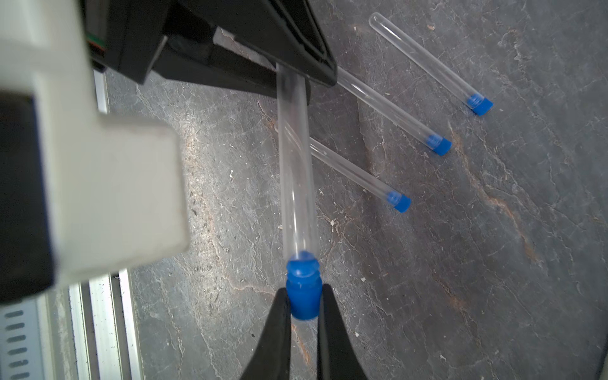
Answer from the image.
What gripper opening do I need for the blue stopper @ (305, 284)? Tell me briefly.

Approximately 1.5 cm.

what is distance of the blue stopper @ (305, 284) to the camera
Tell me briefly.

It's about 8.7 cm away.

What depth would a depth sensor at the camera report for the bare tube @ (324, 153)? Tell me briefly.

About 23.4 cm from the camera.

